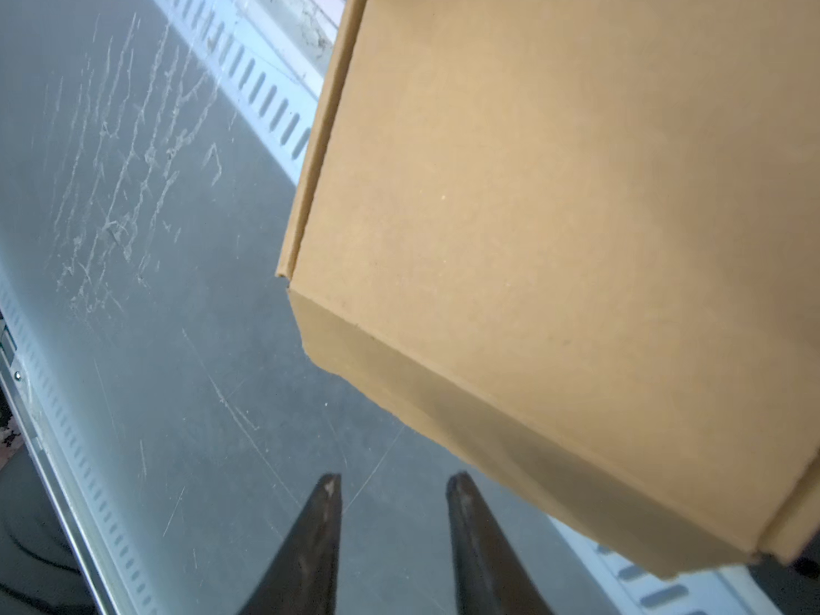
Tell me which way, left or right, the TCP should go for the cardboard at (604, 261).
The answer is right.
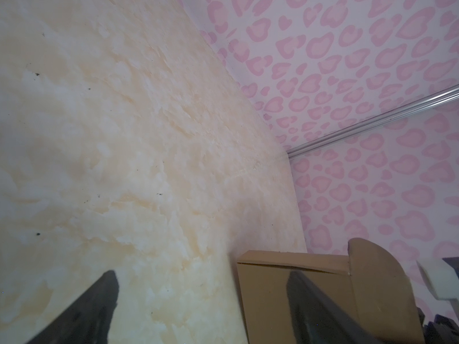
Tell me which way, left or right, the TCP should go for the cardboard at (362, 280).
The answer is right.
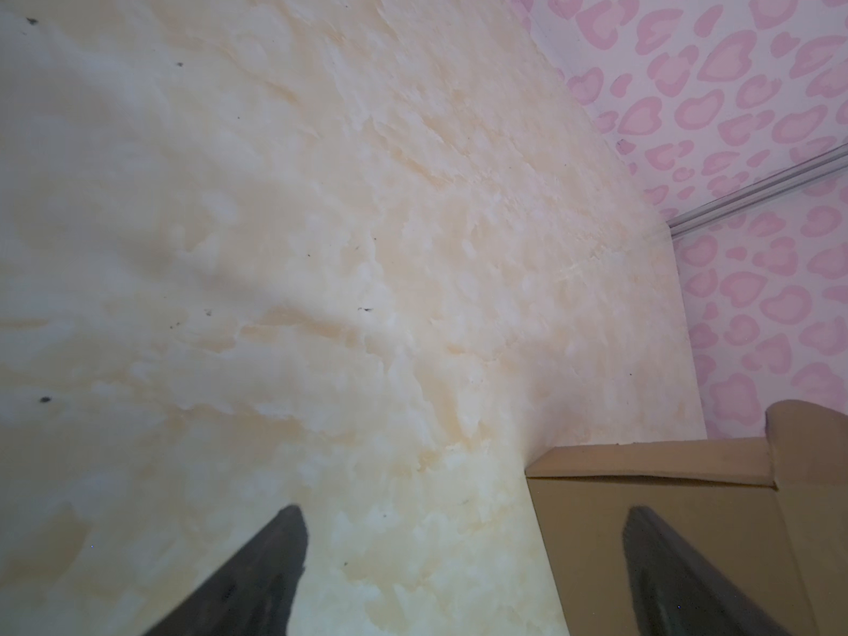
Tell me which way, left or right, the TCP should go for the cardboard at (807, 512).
The answer is right.
